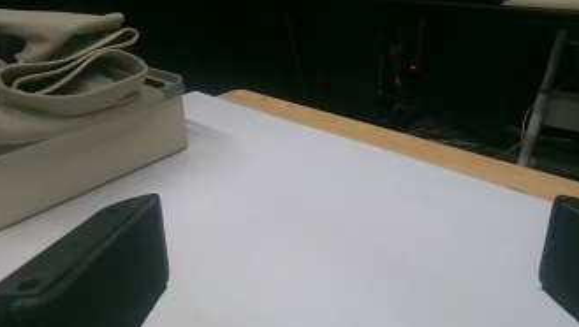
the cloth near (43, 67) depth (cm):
36.9
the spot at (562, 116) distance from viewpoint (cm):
154.8
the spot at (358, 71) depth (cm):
184.4
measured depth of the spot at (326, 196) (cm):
40.8
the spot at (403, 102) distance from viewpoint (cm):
216.6
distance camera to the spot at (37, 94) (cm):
35.8
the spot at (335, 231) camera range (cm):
35.5
